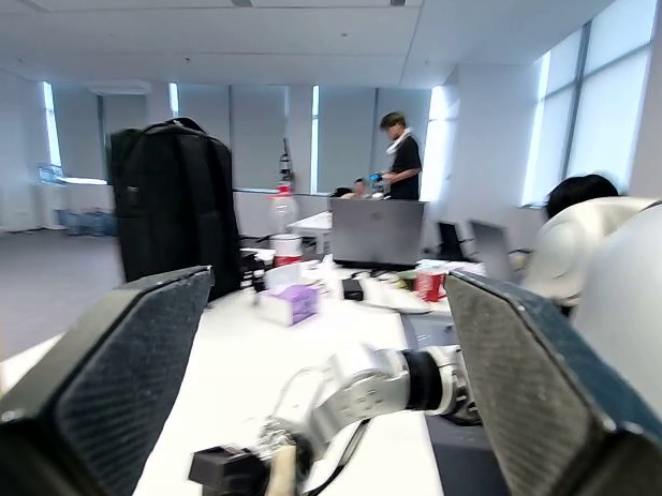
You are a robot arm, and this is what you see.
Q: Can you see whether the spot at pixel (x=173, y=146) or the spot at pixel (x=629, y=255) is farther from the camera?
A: spot at pixel (x=173, y=146)
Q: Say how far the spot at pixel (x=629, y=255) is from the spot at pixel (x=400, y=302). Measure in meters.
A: 0.708
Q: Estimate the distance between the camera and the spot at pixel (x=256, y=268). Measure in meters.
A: 0.832
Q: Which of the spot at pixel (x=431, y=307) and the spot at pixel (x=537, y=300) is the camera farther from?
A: spot at pixel (x=431, y=307)
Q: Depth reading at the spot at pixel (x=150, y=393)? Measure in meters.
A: 0.067
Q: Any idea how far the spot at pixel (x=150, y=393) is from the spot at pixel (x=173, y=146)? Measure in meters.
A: 0.714
